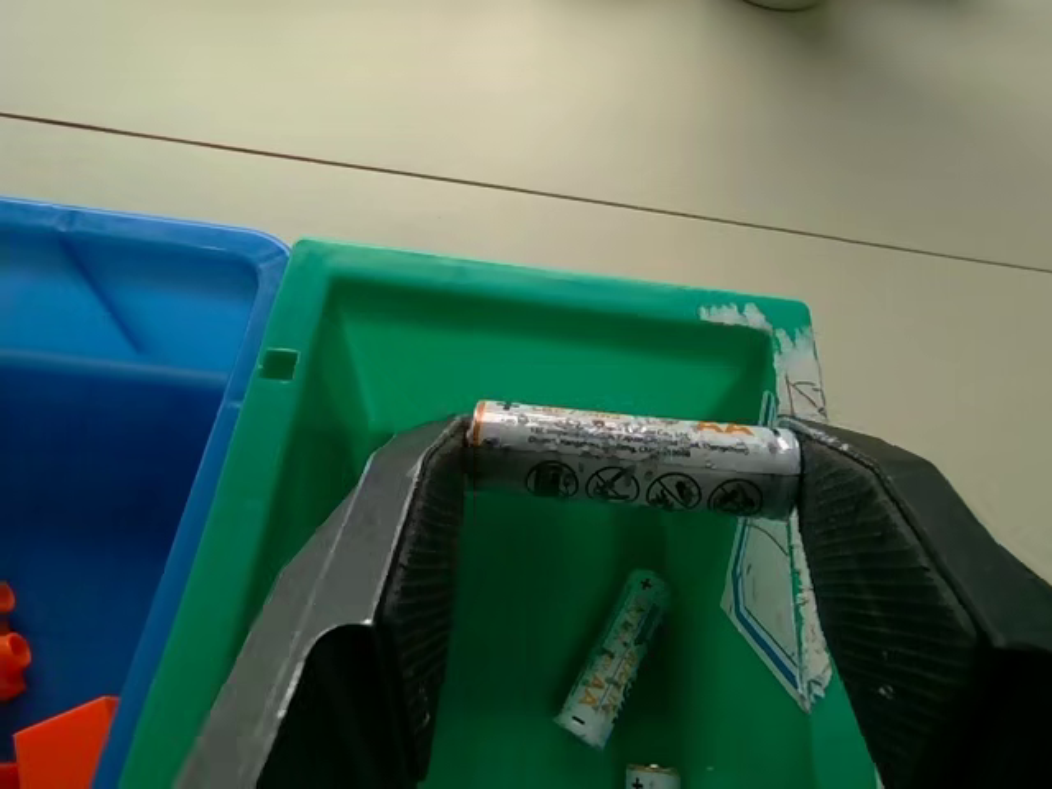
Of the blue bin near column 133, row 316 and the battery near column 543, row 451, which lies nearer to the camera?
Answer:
The battery
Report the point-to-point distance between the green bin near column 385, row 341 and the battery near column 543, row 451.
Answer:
71 millimeters
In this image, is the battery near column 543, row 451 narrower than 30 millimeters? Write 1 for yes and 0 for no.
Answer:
1
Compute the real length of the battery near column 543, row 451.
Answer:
48 millimeters
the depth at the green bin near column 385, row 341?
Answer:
154 millimeters
